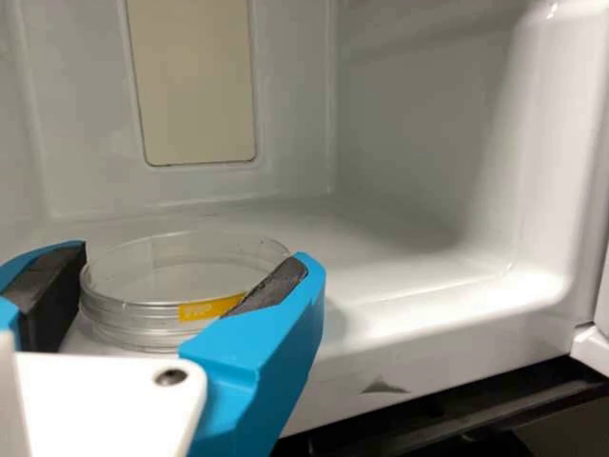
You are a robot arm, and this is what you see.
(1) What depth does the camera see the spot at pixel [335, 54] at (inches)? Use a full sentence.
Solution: In camera coordinates, the spot at pixel [335, 54] has a depth of 13.4 inches.
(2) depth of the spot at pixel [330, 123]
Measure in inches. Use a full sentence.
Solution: The distance between the camera and the spot at pixel [330, 123] comes out to 14.1 inches.
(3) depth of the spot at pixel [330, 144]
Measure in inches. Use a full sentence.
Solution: Relative to the camera, the spot at pixel [330, 144] sits at a depth of 14.3 inches.
